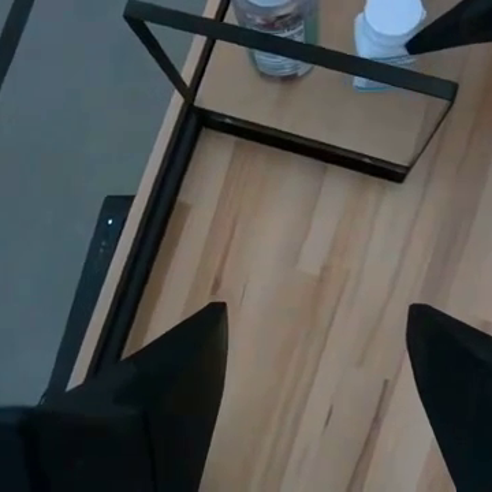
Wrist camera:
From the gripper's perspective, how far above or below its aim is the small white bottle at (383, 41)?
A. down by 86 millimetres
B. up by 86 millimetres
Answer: B. up by 86 millimetres
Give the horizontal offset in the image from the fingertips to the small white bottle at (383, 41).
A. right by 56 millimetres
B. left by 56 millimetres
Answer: A. right by 56 millimetres
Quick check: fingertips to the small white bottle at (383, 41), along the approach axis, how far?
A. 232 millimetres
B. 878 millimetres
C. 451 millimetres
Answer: A. 232 millimetres
